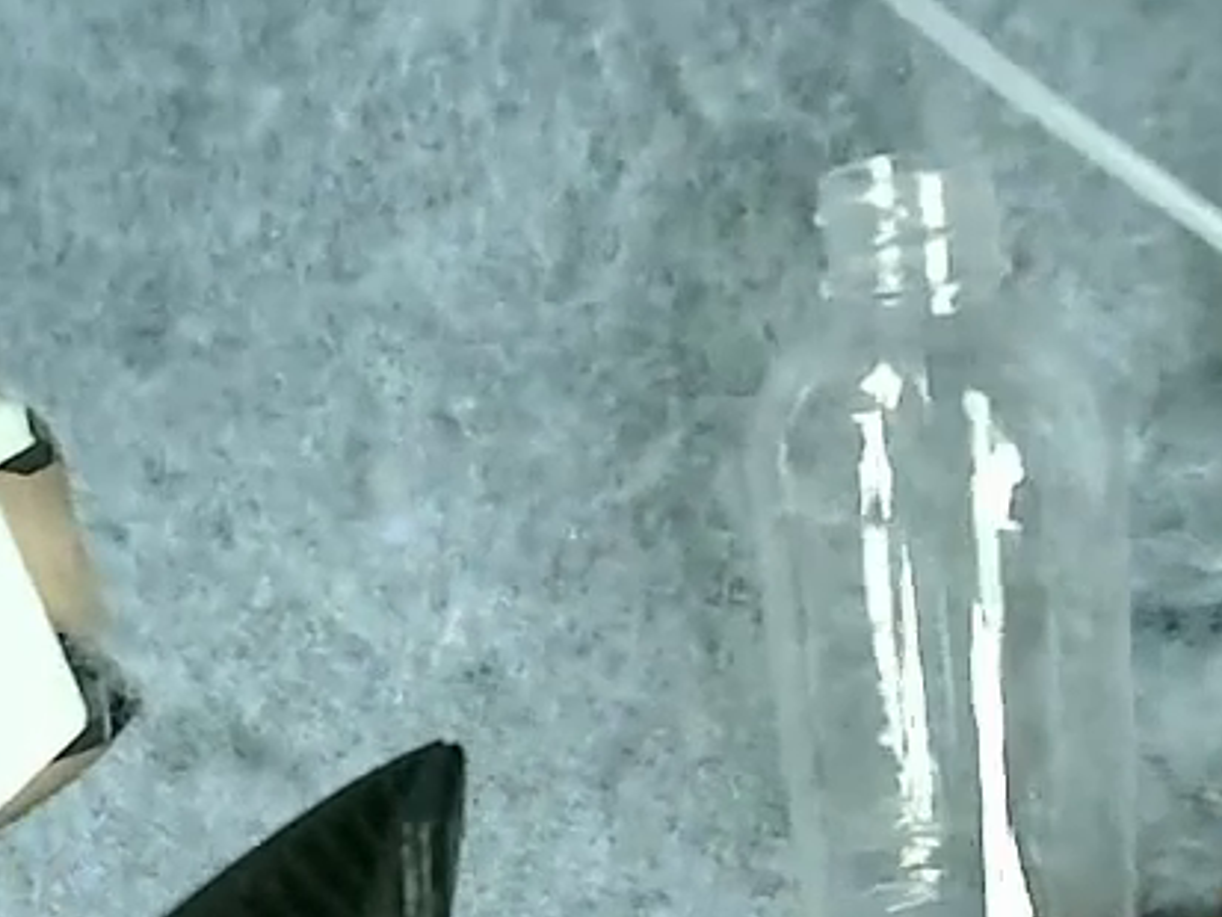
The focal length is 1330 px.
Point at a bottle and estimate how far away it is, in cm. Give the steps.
Location: (936, 451)
Edges: (767, 643), (1128, 630)
Apparent span = √((1128 - 767)² + (643 - 630)²) = 361 px
Actual span ≈ 4.7 cm
Distance = focal length · actual span / apparent span = 1330 · 4.7 / 361 = 17.3 cm
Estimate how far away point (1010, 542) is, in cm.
17.1
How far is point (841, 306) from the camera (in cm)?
16.6
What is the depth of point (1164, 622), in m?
0.172
